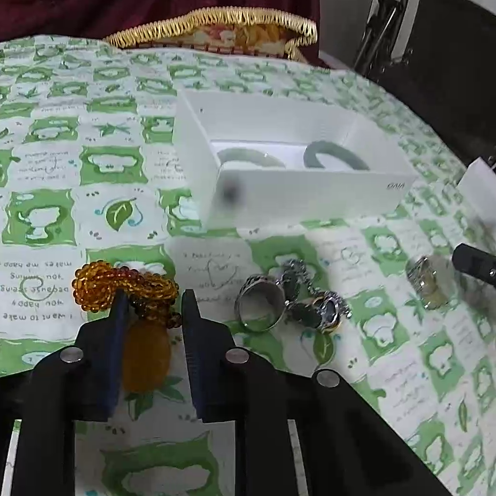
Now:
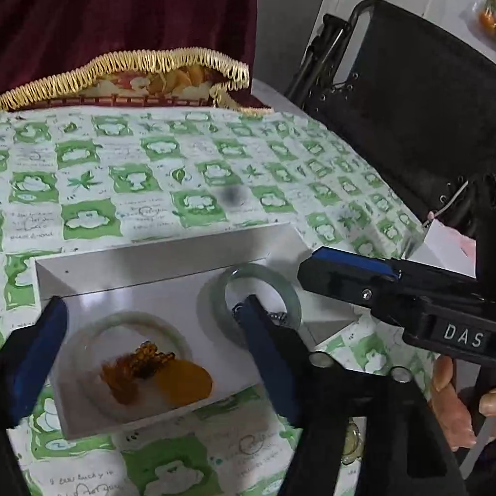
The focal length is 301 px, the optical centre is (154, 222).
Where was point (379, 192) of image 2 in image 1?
[433, 140]
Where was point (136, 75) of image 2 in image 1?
[224, 28]
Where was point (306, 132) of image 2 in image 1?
[367, 89]
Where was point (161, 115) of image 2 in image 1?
[247, 60]
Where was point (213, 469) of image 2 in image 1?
[323, 269]
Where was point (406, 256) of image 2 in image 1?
[456, 183]
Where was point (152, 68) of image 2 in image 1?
[239, 21]
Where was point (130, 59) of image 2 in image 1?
[220, 14]
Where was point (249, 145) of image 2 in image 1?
[321, 86]
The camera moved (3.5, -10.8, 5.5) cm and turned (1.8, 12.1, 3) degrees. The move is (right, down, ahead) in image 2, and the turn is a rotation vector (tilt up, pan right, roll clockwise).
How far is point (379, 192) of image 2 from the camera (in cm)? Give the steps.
In image 1: (433, 140)
Lens distortion: too large to triangulate
Estimated depth ~ 38.5 cm
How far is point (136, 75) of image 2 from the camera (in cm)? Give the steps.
In image 1: (224, 28)
Lens distortion: too large to triangulate
Estimated depth ~ 38.2 cm
